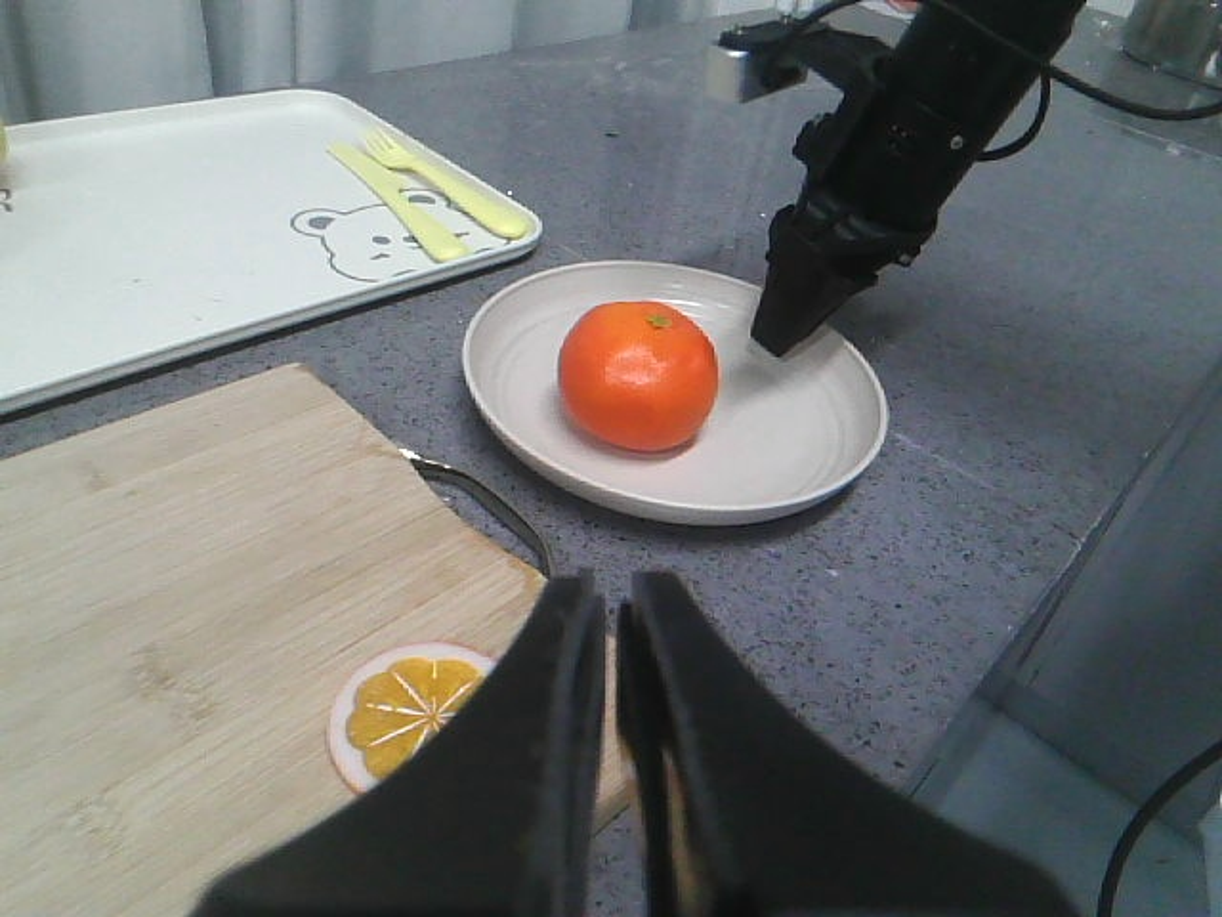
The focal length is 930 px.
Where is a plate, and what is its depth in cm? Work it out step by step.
Pixel: (795, 425)
Endpoints: (462, 351), (883, 436)
Apparent size = √((883 - 462)² + (436 - 351)²) = 429 px
Actual size ≈ 19.3 cm
Depth = focal length × actual size / apparent size = 930 × 19.3 / 429 = 41.8 cm
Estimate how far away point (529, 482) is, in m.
0.402
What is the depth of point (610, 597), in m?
0.356
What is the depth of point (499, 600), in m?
0.325
